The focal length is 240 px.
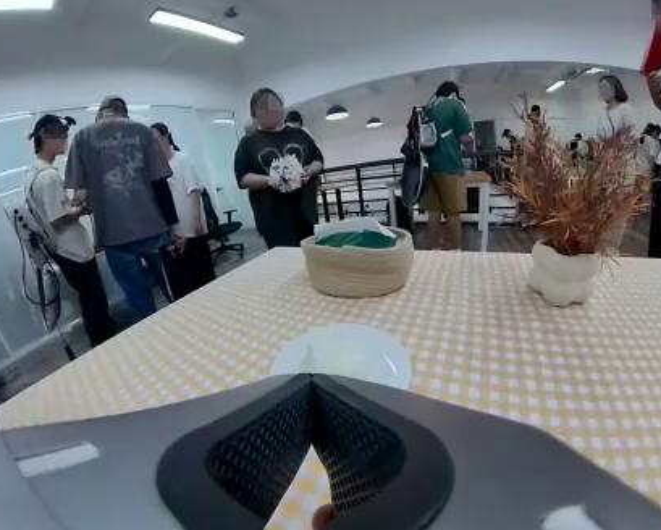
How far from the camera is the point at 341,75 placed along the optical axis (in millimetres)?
2893

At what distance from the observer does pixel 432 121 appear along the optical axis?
5.151 feet

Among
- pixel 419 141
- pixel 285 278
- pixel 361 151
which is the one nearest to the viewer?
pixel 285 278

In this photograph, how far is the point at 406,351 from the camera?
0.920 feet

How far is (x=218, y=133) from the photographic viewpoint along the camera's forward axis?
341.3cm

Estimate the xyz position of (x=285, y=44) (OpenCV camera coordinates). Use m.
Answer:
(-0.638, -3.314, 2.828)

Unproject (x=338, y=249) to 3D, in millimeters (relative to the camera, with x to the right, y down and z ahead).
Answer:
(13, -24, 389)

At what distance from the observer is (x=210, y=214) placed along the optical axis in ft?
10.214

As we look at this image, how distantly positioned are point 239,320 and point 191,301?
0.555 feet

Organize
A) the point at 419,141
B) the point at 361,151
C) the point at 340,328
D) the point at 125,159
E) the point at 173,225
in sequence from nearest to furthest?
the point at 340,328 < the point at 125,159 < the point at 173,225 < the point at 419,141 < the point at 361,151

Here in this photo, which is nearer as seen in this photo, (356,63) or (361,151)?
(356,63)

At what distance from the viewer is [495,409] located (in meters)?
0.185

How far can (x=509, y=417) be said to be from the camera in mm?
174

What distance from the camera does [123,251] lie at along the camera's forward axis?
97.4cm

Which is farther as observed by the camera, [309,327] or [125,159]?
[125,159]

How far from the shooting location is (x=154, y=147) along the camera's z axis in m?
0.995

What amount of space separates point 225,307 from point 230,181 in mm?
3988

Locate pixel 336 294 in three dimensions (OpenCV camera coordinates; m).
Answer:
(0.011, 0.052, 0.423)

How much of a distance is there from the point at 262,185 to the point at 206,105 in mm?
3011

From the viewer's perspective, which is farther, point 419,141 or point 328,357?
point 419,141

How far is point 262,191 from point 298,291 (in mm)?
1140

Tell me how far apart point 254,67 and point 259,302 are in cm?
439.9

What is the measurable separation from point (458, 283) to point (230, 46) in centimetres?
466.9
